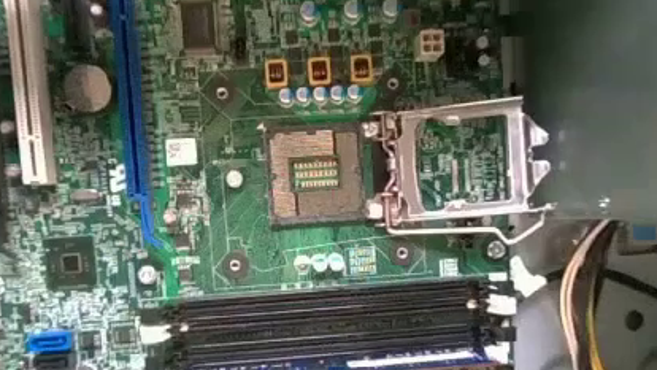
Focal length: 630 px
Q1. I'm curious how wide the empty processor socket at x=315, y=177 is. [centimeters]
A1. Best guess: 3.9 centimeters.

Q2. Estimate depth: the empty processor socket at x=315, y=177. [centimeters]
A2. It's about 27.5 centimeters away.

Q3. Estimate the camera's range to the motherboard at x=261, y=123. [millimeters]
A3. It's 272 millimeters away.

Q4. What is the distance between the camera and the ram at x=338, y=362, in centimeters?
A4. Depth: 26.9 centimeters.

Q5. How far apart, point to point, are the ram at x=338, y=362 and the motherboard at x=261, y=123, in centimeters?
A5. Roughly 10.9 centimeters.

